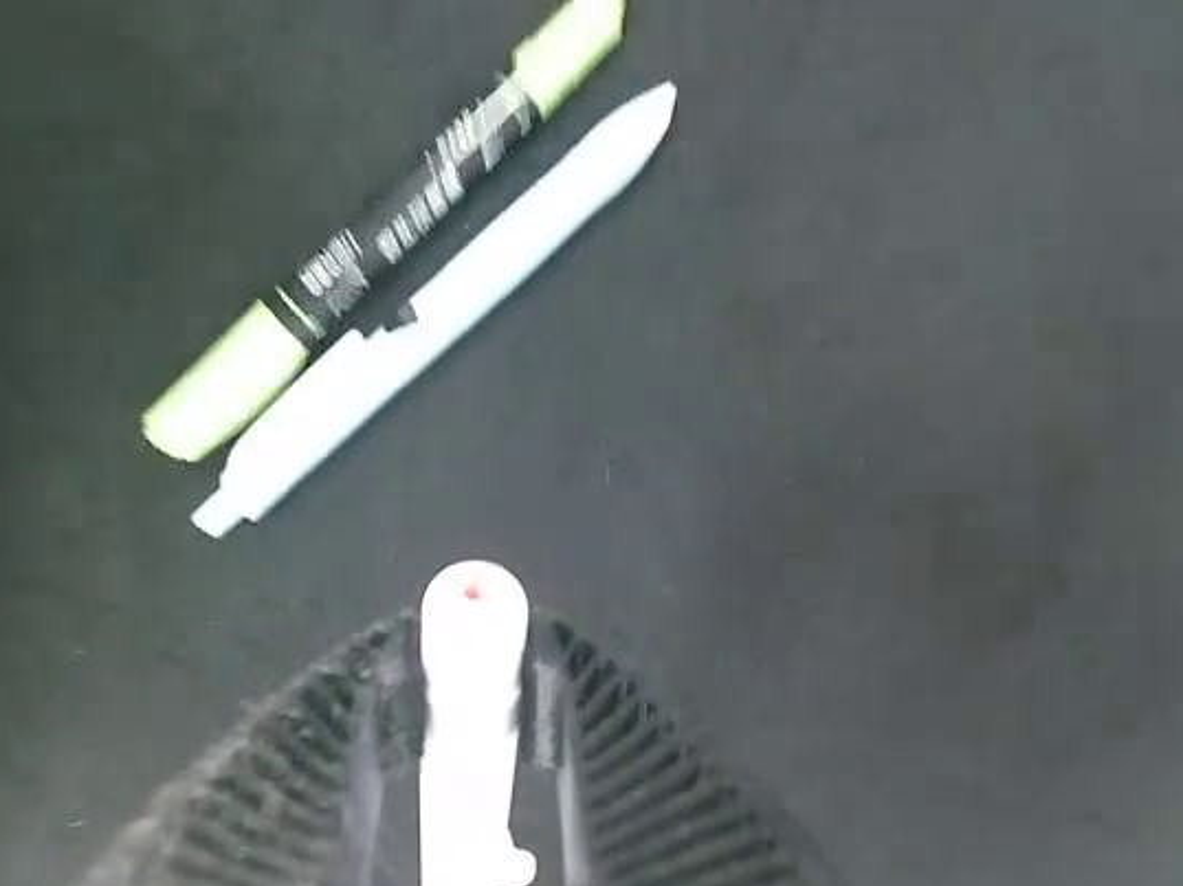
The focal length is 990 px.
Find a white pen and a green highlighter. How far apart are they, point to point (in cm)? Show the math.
White pen: at (366, 372), depth ~ 22.7 cm
Green highlighter: at (258, 357), depth ~ 22.3 cm
Gap across the image ~ 2.3 cm
Depth gap = 22.7 - 22.3 = 0.4 cm
Distance = sqrt(gap across the image**2 + depth gap**2) = sqrt(2.3**2 + 0.4**2) = 2.3 cm
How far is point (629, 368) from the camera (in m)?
0.244
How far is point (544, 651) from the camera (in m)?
0.123
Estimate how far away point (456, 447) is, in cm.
24.4
